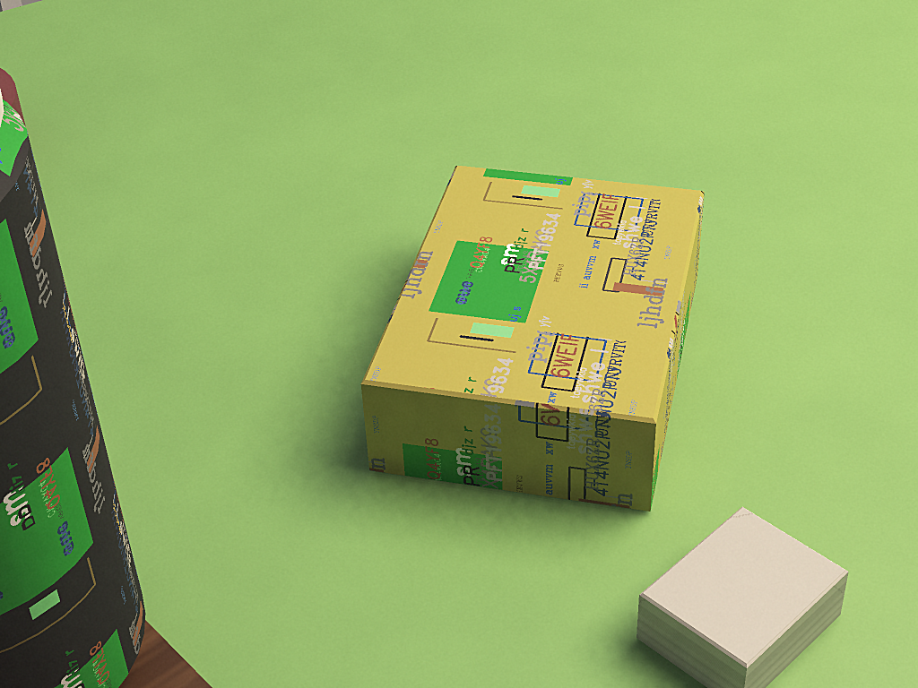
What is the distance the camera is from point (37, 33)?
0.548 metres

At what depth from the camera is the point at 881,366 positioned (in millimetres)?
395

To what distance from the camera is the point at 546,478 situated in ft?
1.176

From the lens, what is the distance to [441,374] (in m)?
0.354

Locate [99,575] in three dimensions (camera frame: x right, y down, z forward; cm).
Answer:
(-6.9, 4.5, 29.8)

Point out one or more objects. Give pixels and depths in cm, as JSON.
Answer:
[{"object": "box", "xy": [538, 338], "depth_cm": 36.2}]

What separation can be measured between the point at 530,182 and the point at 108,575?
0.167 meters

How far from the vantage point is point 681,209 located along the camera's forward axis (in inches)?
15.77

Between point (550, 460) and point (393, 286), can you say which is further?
point (393, 286)

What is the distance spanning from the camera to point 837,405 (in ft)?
1.260

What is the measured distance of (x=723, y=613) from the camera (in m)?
0.315

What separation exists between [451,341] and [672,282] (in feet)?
0.189

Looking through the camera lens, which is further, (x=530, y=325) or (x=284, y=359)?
(x=284, y=359)

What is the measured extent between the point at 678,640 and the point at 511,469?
0.062 m

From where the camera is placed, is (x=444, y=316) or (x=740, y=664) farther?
(x=444, y=316)

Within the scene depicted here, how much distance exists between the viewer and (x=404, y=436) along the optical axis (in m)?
0.361

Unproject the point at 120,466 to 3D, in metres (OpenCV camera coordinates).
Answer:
(-0.082, 0.030, 0.376)

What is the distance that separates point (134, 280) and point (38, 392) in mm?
172
